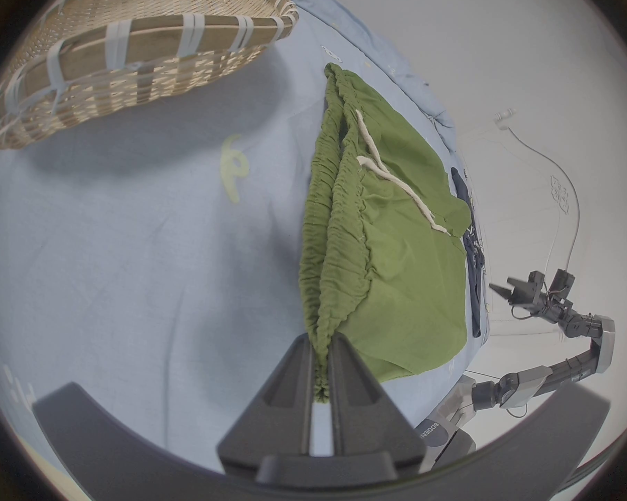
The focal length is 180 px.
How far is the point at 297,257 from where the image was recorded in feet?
0.415

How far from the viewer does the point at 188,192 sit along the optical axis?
90 millimetres

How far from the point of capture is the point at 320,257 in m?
0.106

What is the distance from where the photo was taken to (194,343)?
0.264 ft

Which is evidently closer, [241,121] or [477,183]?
[241,121]

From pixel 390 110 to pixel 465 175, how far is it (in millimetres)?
1162

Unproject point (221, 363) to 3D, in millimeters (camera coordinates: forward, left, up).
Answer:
(86, 53, -65)

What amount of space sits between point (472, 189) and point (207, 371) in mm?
1387

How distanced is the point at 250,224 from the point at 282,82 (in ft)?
0.542

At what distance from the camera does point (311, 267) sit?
0.105 meters

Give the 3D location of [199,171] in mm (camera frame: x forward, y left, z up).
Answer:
(95, 71, 49)

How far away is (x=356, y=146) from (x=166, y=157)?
14.4 centimetres

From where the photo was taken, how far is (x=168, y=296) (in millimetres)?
77

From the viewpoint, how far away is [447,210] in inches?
10.86

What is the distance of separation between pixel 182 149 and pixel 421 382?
0.377 meters

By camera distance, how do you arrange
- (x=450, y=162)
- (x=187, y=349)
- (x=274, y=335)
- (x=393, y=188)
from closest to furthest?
(x=187, y=349) → (x=274, y=335) → (x=393, y=188) → (x=450, y=162)

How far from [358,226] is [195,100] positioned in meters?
0.153

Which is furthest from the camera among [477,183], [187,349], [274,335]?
[477,183]

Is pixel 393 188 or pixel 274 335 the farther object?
pixel 393 188

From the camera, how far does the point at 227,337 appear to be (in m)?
0.092

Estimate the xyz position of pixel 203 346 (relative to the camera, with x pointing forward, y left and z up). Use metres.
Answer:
(0.083, 0.061, -0.053)

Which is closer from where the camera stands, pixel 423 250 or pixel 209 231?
pixel 209 231

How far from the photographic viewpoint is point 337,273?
9.6 centimetres
